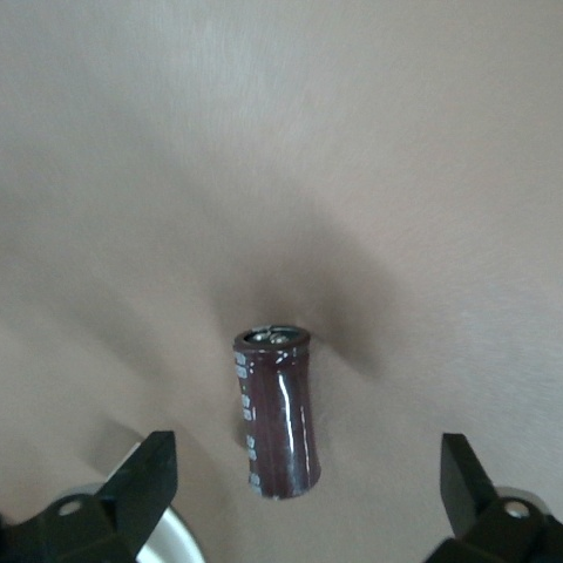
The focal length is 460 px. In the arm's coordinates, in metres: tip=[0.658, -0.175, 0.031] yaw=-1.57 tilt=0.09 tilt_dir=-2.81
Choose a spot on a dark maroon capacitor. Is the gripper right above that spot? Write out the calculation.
Dark maroon capacitor: pixel (277, 409)
Where the gripper would land: (308, 447)
Error right in the picture ≈ -0.011 m
Error up in the picture ≈ 0.017 m
Picture right, in the arm's axes = (cos(yaw), sin(yaw)) = (cos(-1.57), sin(-1.57)) = (0.001, -1.000)
Picture up, in the arm's axes = (-sin(yaw), cos(yaw)) = (1.000, 0.001)
Move = error right × picture right + error up × picture up = -0.011 × (0.001, -1.000) + 0.017 × (1.000, 0.001) = (0.017, 0.011) m
New position = tip + move = (0.658, -0.175) + (0.017, 0.011) = (0.675, -0.164) m
Distance to move = √(0.017² + 0.011²) = 0.02025 m
Lined up (within 0.02 m)? 0.02025 ≥ 0.02, so no
